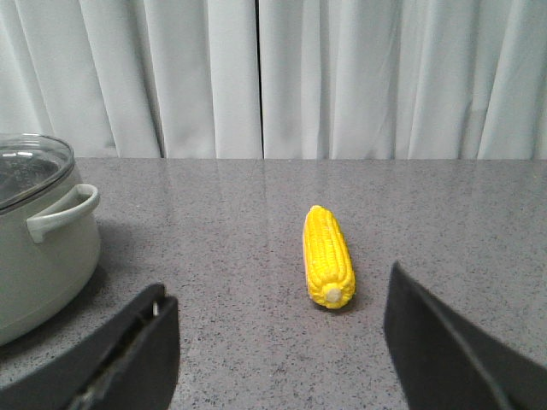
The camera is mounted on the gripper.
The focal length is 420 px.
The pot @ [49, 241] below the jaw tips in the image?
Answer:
No.
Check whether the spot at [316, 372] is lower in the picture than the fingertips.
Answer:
Yes.
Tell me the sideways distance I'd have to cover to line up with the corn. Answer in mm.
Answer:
The left/right gap between the gripper fingers and the corn measures 51 millimeters to the right.
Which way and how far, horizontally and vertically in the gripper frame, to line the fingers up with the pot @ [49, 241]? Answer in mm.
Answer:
In gripper coordinates, pointing the fingers straight at the pot @ [49, 241] calls for a shift of 201 millimeters to the left and 100 millimeters down.
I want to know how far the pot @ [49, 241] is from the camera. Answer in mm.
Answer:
The camera's distance to the pot comes out to 377 millimeters.
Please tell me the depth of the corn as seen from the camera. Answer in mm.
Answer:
The camera is separated from the corn by 412 millimeters.
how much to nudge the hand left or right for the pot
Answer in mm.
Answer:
The horizontal offset in the image from the tool tip to the pot is 201 millimeters to the left.
